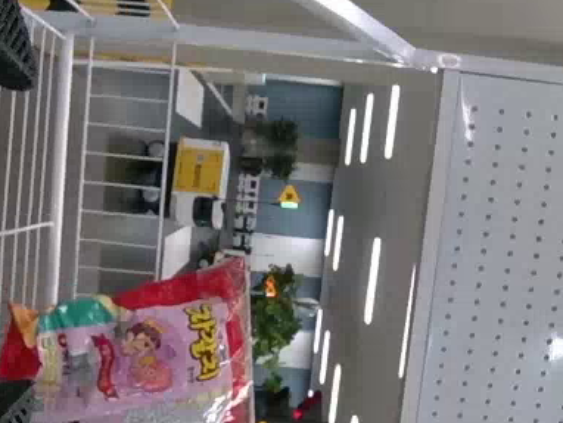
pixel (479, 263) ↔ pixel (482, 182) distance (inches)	3
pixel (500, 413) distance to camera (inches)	22
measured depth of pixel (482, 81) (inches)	21
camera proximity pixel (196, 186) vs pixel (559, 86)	pixel (559, 86)
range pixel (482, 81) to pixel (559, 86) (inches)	3
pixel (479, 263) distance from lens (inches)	21
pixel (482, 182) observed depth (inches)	21
